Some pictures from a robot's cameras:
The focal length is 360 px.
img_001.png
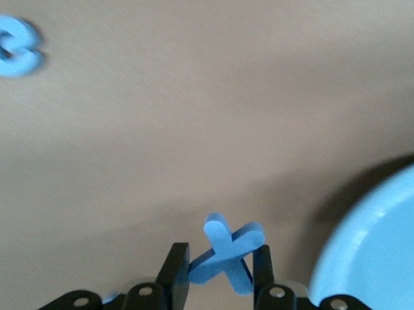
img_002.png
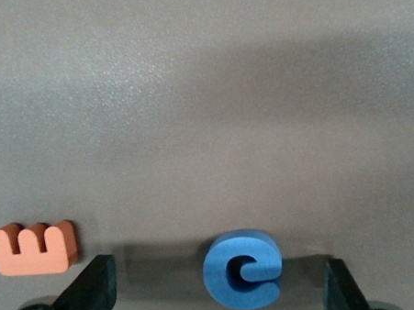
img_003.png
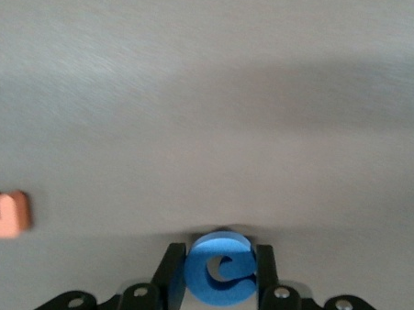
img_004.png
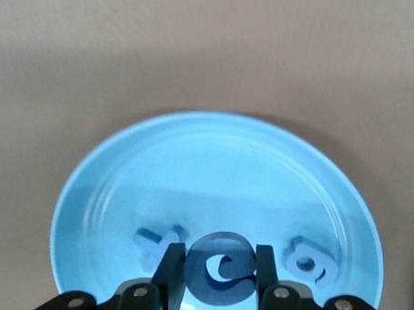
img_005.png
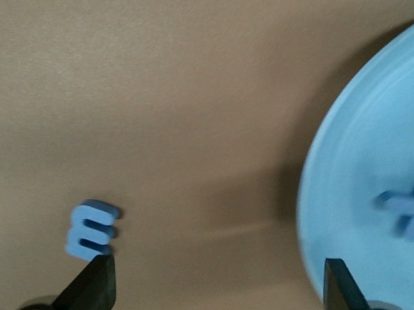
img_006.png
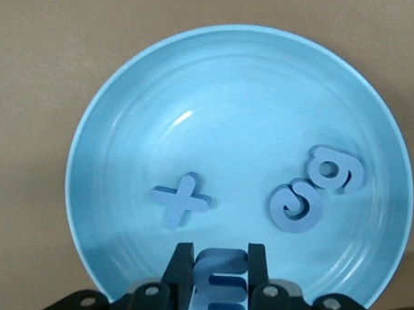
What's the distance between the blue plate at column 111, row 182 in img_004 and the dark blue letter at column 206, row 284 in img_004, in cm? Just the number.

10.0

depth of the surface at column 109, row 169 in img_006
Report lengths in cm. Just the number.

22.5

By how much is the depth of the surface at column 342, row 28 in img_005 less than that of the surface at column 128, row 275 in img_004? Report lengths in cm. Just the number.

9.0

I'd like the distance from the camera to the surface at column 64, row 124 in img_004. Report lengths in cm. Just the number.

23.1

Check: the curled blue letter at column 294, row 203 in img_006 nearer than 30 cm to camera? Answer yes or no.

yes

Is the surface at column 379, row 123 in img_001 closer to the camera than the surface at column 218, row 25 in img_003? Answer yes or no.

no

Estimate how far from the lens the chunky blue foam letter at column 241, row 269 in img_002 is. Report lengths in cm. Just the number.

14.2

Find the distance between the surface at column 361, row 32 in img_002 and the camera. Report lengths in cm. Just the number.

12.4

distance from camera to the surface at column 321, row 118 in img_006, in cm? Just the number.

20.3

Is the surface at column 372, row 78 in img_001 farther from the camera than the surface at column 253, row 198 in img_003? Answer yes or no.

yes

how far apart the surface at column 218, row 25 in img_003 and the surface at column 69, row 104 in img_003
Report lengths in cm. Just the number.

7.6

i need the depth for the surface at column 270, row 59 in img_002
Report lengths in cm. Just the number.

13.1

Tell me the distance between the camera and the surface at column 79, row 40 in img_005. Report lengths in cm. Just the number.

18.7

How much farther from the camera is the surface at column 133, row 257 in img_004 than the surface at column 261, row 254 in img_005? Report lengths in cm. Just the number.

3.9

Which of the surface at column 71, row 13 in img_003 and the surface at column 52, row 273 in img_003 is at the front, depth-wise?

surface at column 71, row 13 in img_003

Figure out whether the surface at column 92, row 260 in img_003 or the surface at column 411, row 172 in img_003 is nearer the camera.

surface at column 411, row 172 in img_003

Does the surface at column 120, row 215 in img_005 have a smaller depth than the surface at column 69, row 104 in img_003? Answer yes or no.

no

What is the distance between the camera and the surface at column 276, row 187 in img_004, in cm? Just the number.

21.1

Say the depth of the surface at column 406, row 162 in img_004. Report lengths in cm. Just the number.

19.7

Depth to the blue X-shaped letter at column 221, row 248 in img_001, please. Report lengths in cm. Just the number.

15.1

